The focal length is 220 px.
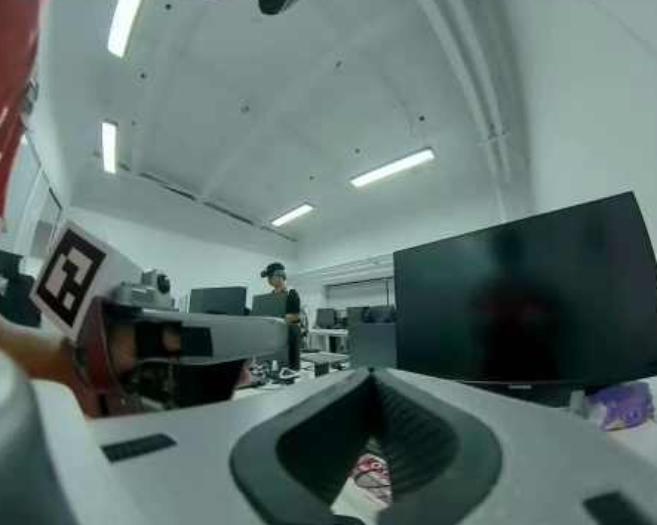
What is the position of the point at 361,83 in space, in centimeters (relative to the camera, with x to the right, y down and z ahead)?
(28.8, -200.8, 209.8)

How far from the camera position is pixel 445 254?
1.674 ft

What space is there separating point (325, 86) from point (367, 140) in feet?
3.300

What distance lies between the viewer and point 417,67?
5.790ft

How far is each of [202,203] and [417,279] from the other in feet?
17.367

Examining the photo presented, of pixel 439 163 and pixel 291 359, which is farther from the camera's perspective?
pixel 439 163

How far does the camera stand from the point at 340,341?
14.301 ft

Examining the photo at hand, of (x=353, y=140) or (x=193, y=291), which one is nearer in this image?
(x=193, y=291)

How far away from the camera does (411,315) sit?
55.1cm

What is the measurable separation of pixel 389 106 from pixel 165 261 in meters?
4.628

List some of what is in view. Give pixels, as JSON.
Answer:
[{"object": "book", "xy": [377, 478]}, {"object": "distant person", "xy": [278, 285]}]

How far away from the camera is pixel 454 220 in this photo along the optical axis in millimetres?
3115

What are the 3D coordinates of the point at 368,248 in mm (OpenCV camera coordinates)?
(787, -282, 4375)

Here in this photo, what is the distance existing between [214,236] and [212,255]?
1.407 feet

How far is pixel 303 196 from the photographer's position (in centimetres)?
453.6

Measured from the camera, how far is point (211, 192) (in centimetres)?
430.7

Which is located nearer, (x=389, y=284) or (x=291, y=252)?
(x=389, y=284)

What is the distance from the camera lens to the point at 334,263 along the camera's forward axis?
5019 millimetres
